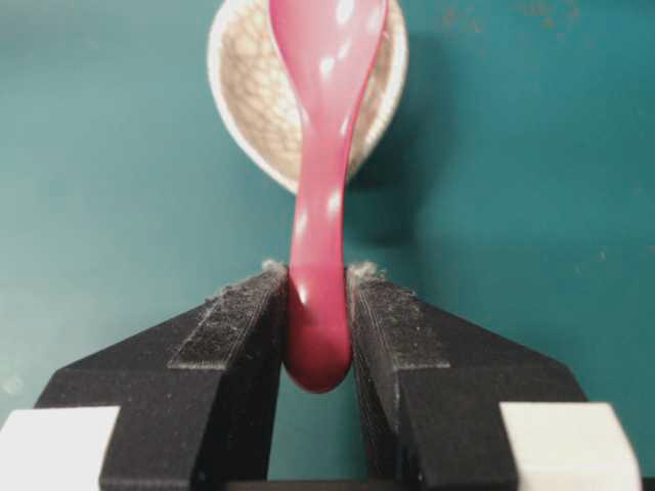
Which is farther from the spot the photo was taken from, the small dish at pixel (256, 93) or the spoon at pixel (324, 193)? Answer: small dish
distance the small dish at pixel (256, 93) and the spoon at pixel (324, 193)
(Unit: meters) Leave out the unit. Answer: 0.072
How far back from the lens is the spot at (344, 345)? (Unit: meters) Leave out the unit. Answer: 0.156
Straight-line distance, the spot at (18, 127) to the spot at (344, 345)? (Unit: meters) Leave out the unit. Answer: 0.172
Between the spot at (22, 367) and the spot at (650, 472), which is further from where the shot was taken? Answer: spot at (22, 367)
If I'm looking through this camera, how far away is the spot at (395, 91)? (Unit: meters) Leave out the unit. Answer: 0.198
